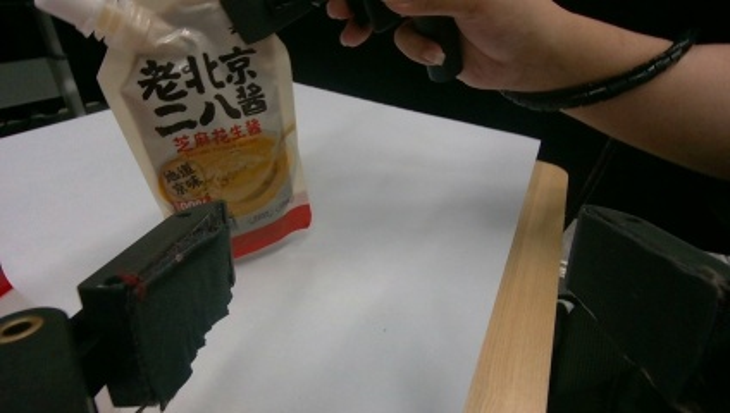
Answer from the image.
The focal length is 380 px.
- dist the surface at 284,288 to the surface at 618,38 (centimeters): 27.0
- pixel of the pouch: 224,136
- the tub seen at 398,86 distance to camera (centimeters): Tub not visible.
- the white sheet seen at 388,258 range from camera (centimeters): 28.1
